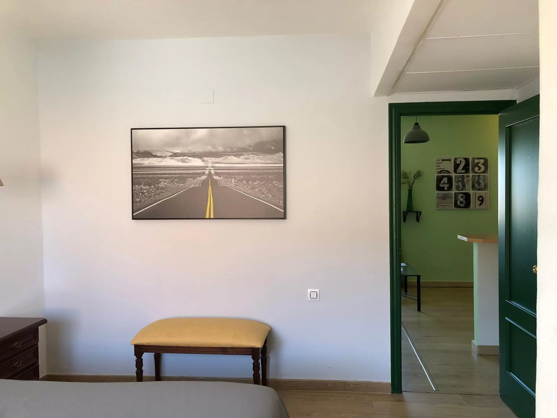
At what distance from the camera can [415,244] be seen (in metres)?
5.87

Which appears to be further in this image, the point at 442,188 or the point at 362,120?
the point at 442,188

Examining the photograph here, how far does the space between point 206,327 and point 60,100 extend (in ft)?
6.80

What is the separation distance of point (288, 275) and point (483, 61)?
1.87 metres

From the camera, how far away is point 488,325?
132 inches

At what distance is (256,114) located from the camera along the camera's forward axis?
2.72m

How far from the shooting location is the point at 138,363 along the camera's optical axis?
250 cm

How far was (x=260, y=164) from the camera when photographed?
271 centimetres

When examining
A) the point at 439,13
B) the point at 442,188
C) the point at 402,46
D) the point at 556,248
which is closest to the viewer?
the point at 556,248

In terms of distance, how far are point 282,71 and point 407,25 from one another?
1.24 metres

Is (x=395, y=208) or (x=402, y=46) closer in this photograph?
(x=402, y=46)

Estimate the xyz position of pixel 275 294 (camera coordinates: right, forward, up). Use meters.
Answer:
(-0.02, 2.75, -0.65)

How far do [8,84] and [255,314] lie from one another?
243 cm

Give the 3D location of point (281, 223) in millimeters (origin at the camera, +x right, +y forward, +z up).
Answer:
(26, 2734, -113)

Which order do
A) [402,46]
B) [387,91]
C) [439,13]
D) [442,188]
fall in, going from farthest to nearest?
1. [442,188]
2. [387,91]
3. [402,46]
4. [439,13]

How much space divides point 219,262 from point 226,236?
8.4 inches

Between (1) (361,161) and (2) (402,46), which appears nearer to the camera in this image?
(2) (402,46)

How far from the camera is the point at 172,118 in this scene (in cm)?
277

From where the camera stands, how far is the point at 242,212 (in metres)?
2.73

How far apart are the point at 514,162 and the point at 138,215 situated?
2.70 metres

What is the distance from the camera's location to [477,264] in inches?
133

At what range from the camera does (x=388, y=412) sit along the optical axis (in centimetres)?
243

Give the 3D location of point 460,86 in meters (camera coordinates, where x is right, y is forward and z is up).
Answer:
(1.29, 2.55, 0.86)
